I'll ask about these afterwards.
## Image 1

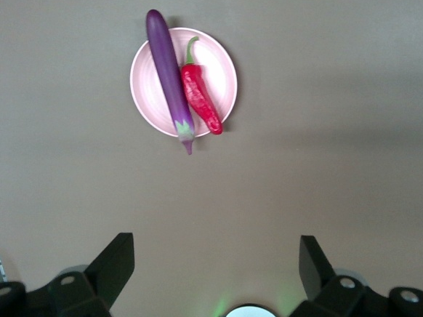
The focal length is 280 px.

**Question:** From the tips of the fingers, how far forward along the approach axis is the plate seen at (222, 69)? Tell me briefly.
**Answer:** 14.3 in along the approach axis.

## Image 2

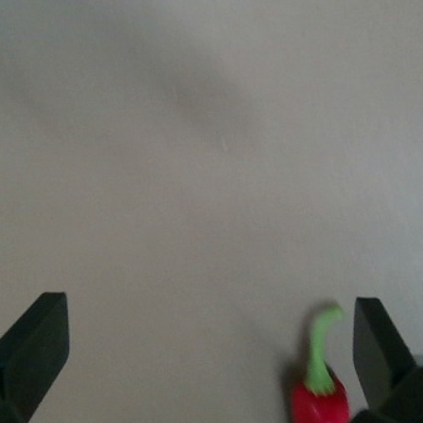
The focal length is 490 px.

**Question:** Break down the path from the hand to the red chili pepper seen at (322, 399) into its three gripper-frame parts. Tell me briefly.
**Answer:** Estimate: 2.3 in to the right, 4.1 in down and 4.6 in forward.

